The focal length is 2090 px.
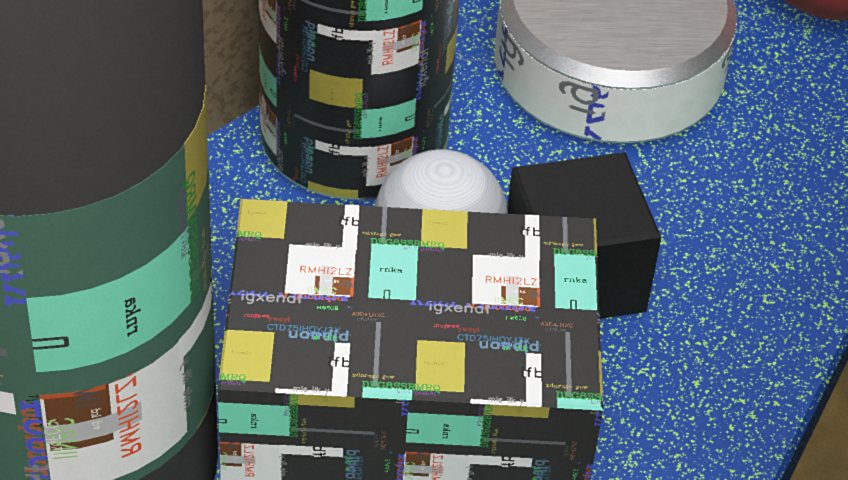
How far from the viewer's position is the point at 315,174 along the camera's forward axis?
70.7cm

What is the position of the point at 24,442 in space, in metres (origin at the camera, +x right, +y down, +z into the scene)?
(-0.107, 0.054, 0.560)

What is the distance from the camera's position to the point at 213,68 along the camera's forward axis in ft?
2.346

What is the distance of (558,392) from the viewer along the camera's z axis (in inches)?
23.09

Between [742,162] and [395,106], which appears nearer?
[395,106]

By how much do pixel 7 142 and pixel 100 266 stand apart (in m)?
0.051

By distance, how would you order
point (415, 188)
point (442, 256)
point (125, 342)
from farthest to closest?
1. point (415, 188)
2. point (442, 256)
3. point (125, 342)

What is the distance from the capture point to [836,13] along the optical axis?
771 mm

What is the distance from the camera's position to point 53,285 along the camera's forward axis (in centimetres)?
51.4

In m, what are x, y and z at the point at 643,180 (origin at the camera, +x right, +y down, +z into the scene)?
(0.077, -0.021, 0.731)

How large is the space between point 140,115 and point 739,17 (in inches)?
14.22

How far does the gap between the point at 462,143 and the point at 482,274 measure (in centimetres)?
13.2

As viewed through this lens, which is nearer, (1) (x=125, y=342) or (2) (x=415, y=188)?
(1) (x=125, y=342)

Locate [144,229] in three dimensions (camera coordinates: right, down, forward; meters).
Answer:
(-0.069, -0.003, 0.516)

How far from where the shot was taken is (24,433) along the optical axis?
1.827 feet

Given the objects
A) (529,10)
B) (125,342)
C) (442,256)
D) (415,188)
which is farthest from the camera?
(529,10)

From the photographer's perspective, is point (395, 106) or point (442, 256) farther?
point (395, 106)

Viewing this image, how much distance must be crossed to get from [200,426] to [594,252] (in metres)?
0.128

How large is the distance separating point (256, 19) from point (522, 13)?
0.094m

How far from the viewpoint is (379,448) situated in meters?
0.600

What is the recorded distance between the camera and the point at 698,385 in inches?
26.38

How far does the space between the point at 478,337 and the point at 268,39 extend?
5.58 inches

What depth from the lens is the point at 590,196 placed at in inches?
26.40
